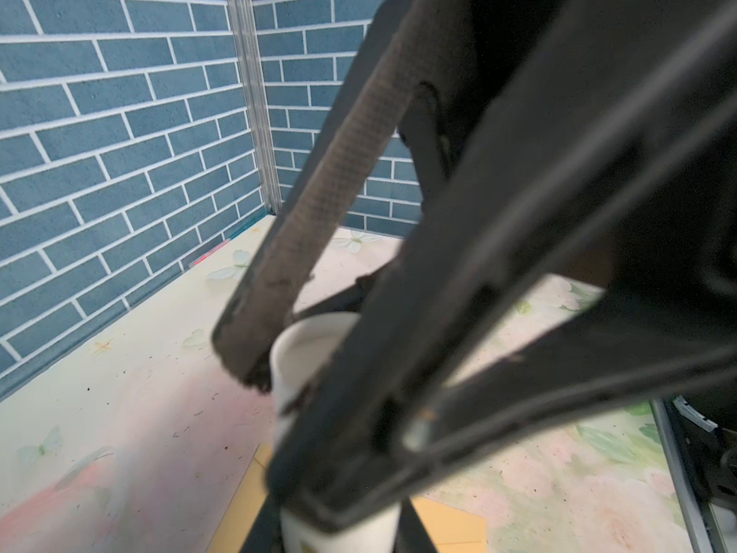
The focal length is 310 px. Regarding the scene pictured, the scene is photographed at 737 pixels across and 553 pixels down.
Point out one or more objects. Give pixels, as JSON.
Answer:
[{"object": "white tube", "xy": [310, 356]}]

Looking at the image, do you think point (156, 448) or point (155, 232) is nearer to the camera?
point (156, 448)

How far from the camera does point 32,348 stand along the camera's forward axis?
0.382 meters

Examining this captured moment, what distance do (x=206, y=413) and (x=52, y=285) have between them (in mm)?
304

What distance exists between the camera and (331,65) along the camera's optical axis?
615mm

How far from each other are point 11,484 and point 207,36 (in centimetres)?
68.1

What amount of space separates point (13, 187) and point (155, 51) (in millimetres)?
285

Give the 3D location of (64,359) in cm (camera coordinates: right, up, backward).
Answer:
(-43.7, -11.0, -38.9)

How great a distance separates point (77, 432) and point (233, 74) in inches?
25.31

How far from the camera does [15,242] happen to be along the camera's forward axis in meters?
0.352

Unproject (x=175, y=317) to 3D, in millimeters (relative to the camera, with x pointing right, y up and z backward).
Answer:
(-312, -63, -463)

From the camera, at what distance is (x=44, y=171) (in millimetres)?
371

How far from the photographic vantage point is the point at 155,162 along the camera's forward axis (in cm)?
50.8

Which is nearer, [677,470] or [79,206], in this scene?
[677,470]

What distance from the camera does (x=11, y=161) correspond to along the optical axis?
341mm

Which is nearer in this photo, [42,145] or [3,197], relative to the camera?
[3,197]

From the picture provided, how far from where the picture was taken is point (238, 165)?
27.13 inches

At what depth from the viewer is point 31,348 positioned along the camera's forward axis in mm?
382
